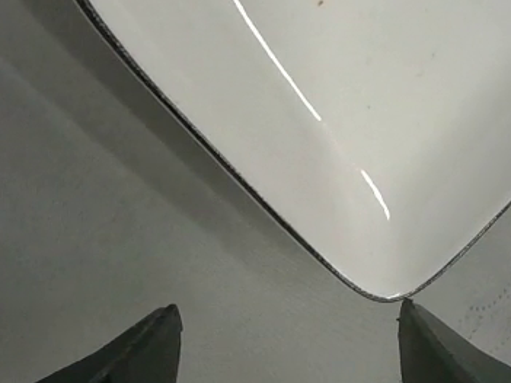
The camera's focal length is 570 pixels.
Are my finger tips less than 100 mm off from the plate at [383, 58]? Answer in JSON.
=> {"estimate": true}
